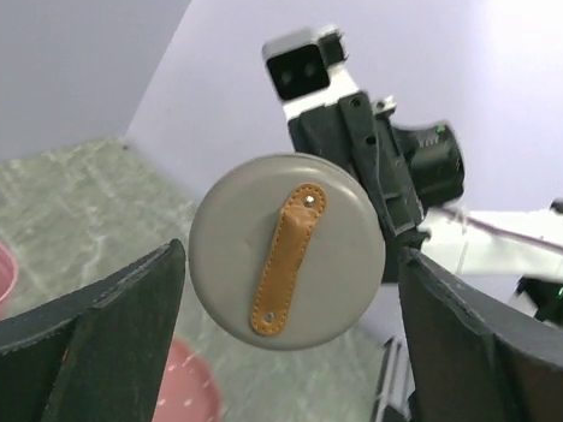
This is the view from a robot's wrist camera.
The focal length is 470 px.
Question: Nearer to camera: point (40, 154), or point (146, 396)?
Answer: Point (146, 396)

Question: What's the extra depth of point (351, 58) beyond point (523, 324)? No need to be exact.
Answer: ~74 cm

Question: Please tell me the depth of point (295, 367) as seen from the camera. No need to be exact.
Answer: ~76 cm

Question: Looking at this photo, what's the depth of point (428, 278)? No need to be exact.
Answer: ~11 cm

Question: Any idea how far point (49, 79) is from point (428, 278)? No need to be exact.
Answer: ~76 cm

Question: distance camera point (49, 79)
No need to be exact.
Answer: ~73 cm

